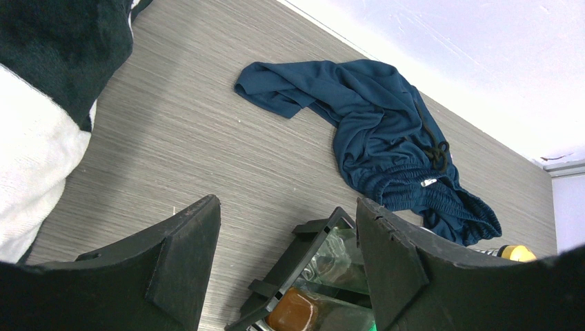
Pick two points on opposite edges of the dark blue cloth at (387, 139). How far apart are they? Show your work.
Actual size ≈ 45.1 cm
Endpoints: (294, 63), (501, 233)
Size in the image = sqrt((501 - 294)^2 + (233 - 63)^2) = 268 px
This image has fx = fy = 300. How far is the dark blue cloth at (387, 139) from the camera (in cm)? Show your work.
Depth = focal length * actual size / size in the image = 300 * 45.1 / 268 = 50.5 cm
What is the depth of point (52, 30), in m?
0.17
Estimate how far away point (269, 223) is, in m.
0.40
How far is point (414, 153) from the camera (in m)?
0.50
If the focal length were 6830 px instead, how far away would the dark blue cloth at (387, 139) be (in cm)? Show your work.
Depth = focal length * actual size / size in the image = 6830 * 45.1 / 268 = 1149.4 cm
